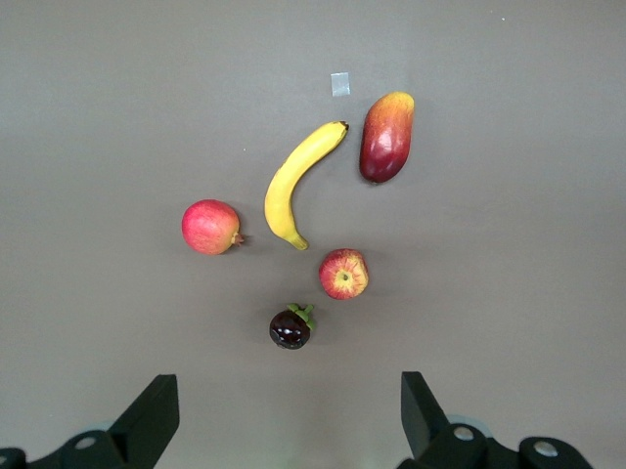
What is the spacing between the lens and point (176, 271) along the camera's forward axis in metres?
0.589

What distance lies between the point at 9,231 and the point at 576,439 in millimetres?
973

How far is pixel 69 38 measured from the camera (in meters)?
0.523

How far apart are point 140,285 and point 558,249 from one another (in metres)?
0.641

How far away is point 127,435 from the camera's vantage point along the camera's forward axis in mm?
113

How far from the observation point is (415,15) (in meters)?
0.500

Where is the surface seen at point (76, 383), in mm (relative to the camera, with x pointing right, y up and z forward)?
(-408, -247, 640)

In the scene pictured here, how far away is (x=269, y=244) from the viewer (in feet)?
1.883

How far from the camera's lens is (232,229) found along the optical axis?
0.521m

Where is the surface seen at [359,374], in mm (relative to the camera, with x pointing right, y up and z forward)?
(70, -221, 614)

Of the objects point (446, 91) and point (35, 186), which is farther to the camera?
point (35, 186)

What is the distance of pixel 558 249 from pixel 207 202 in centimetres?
51.0

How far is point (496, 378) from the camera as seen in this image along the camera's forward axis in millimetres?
605

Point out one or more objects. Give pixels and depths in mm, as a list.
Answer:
- fruits [290,331]: 540 mm

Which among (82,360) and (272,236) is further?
(82,360)

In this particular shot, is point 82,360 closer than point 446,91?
No

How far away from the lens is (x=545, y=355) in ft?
1.944

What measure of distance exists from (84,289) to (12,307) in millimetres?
130
